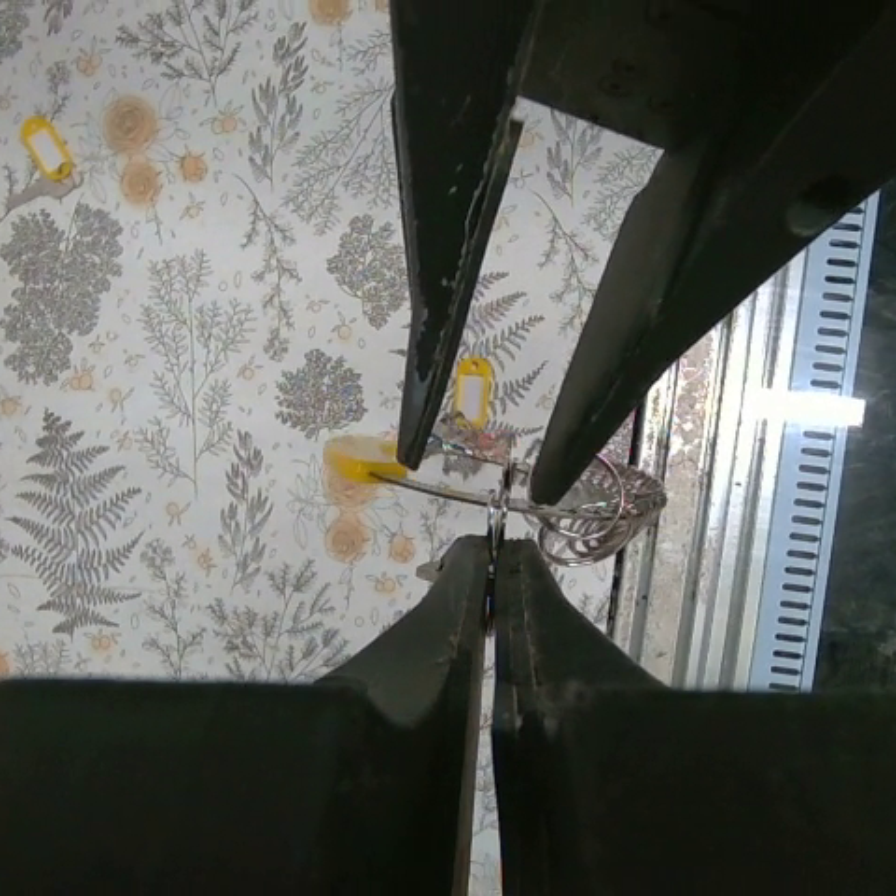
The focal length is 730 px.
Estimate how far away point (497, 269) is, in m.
0.476
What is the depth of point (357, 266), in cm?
48.3
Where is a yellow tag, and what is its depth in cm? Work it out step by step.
Position in the image: (43, 140)
Edges: (31, 117), (61, 178)
Apparent size = sqrt((61 - 31)^2 + (178 - 117)^2) = 68 px
Actual size ≈ 4.8 cm
Depth = focal length * actual size / apparent size = 730 * 4.8 / 68 = 51.5 cm
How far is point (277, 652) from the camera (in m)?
0.491
